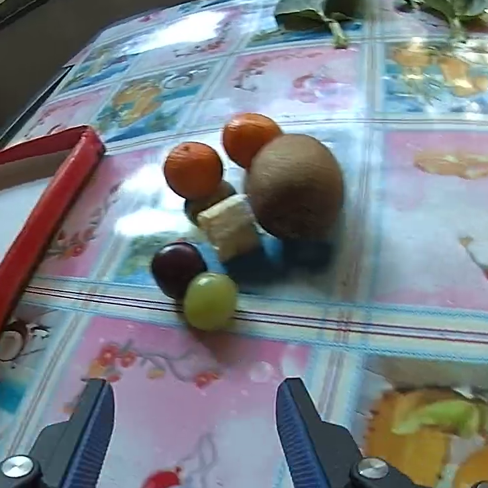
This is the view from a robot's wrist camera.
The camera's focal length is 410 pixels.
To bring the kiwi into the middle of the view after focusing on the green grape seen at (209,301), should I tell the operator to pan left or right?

right

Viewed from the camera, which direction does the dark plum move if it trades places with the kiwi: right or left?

right

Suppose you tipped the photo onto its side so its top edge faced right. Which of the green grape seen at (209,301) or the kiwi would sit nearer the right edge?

the kiwi

